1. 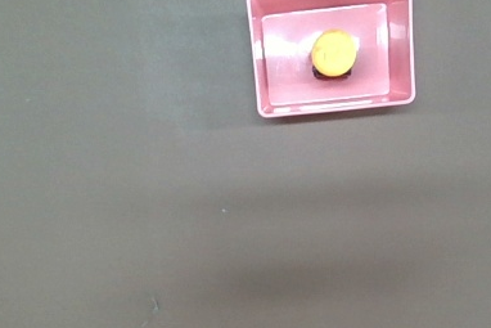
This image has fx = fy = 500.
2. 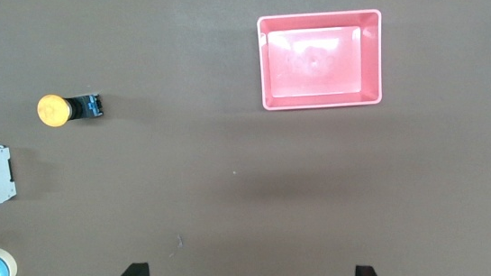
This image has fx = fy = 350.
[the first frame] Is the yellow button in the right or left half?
Right.

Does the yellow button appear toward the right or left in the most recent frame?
Left.

